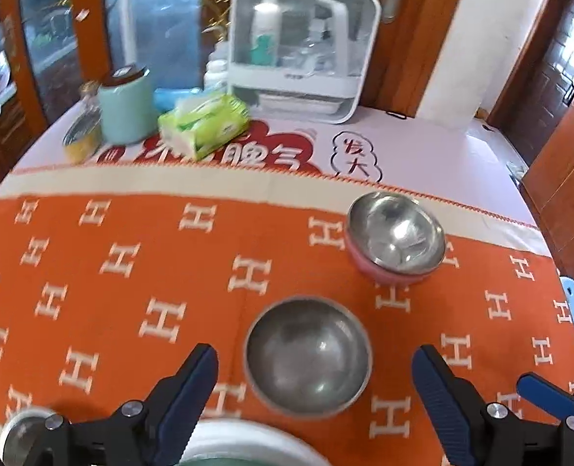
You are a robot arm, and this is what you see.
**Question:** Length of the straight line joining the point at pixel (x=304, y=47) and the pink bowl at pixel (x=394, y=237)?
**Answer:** approx. 382 mm

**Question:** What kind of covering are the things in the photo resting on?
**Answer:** An orange-and-white patterned tablecloth

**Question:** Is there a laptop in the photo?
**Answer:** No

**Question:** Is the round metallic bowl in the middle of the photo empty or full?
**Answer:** Empty

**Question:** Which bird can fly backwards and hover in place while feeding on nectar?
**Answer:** The hummingbird can fly backwards and hover while it feeds.

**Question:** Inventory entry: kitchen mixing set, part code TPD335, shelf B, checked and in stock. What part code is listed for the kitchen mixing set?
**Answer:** TPD335

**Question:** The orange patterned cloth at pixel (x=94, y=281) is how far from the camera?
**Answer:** approx. 318 mm

